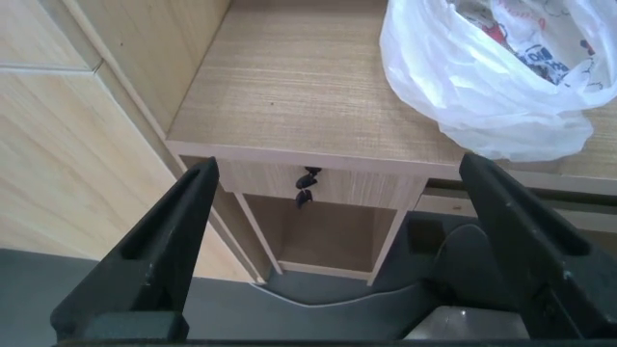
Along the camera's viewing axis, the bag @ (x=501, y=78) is 264 millimetres out.
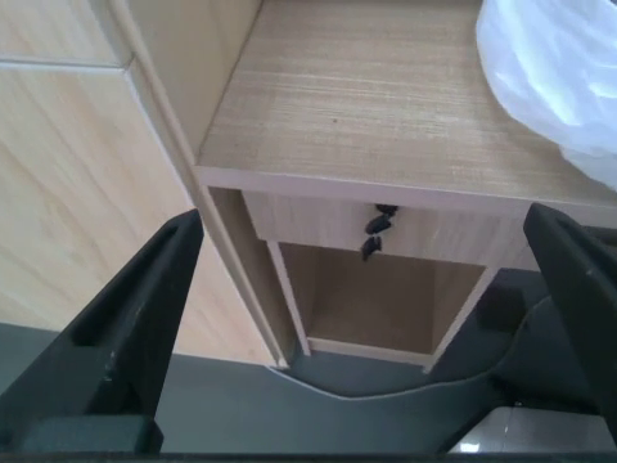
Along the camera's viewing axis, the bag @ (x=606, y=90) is 277 millimetres out.
